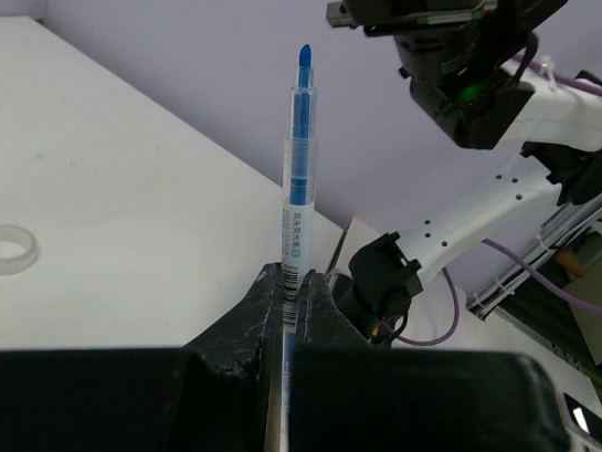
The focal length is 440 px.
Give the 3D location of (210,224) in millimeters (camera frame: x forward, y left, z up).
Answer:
(627, 130, 1)

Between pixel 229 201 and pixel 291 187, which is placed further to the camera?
pixel 229 201

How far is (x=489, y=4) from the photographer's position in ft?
0.630

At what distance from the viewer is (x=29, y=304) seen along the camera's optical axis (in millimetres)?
408

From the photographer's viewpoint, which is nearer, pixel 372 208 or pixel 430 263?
pixel 430 263

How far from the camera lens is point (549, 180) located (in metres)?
0.478

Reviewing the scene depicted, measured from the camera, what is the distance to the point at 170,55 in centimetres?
79.7

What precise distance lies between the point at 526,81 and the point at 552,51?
14.58 inches

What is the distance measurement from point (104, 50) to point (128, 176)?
0.363m

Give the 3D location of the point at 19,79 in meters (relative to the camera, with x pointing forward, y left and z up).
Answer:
(0.649, 0.416, 0.217)

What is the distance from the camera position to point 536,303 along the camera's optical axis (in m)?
3.040

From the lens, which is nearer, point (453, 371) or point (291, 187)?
point (453, 371)

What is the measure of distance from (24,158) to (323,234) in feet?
1.478

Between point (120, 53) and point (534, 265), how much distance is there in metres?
0.846

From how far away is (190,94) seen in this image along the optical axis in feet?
2.691

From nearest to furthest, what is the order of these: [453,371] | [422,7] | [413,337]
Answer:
[453,371], [422,7], [413,337]

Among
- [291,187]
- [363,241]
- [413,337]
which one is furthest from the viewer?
[363,241]

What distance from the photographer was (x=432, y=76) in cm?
29.9

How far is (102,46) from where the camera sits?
0.827m

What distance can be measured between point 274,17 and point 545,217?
0.569 metres

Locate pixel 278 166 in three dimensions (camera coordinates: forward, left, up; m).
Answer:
(0.837, 0.042, 0.114)

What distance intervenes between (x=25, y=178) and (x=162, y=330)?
0.823ft

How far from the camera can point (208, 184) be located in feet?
2.292
